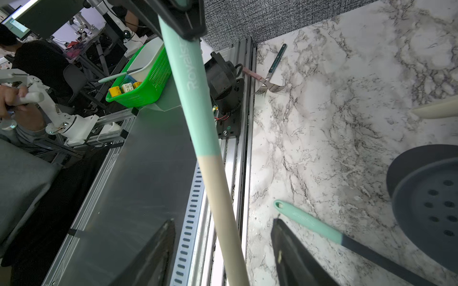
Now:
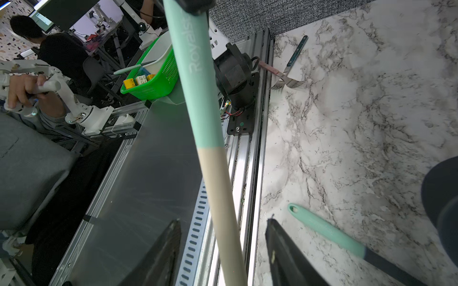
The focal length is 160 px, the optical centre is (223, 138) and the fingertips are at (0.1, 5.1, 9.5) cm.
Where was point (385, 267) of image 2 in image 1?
[359, 250]
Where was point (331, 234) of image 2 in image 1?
[313, 225]
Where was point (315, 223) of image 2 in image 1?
[299, 216]
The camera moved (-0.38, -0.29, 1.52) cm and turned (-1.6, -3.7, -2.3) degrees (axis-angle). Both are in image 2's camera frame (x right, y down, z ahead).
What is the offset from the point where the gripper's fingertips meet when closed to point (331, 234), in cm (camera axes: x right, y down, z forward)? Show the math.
In image 1: (313, 225)
Lens distortion: small
Corrected for the turn = (313, 225) rotated by (1.6, 3.7, 2.3) degrees = (322, 226)
Shift in x = 322 − 331 = -9 px, too small to triangulate
Depth by eye ≈ 23.9 cm
Right of the camera ≈ 16.2 cm
Down from the camera ≈ 13.4 cm
Offset = (right, down, depth) − fingertips = (16.2, 13.4, 23.9) − (0.1, 5.1, 9.5) = (16.1, 8.3, 14.4) cm
Between the fingers? no
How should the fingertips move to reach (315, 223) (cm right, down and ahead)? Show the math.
In image 1: (299, 216)
Lens distortion: small
Corrected for the turn = (299, 216) rotated by (1.6, 3.7, 2.3) degrees = (308, 216)
Shift in x = 308 − 315 = -7 px, too small to triangulate
Depth by eye ≈ 25.4 cm
Right of the camera ≈ 14.7 cm
Down from the camera ≈ 12.5 cm
Offset = (right, down, depth) − fingertips = (14.7, 12.5, 25.4) − (0.1, 5.1, 9.5) = (14.6, 7.4, 15.9) cm
Between the fingers? no
